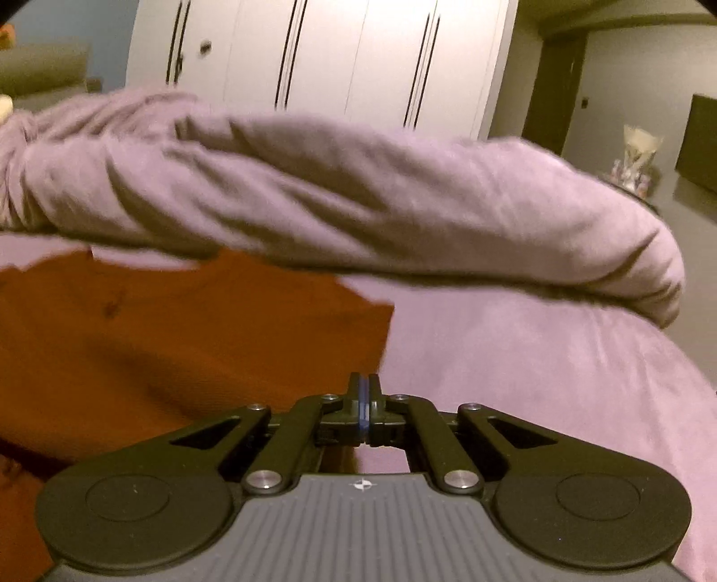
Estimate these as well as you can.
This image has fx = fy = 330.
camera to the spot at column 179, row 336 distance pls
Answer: Its depth is about 21.3 centimeters.
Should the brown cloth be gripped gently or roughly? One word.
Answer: Gently
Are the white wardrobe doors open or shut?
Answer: They are shut
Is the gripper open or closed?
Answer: The gripper is closed, with its fingertips together.
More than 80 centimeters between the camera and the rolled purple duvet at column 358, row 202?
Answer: no
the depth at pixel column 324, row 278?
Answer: I'd say 30.2 centimeters.
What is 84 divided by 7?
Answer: 84 divided by 7 is 12.
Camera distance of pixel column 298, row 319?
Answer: Looks like 25.2 centimeters.
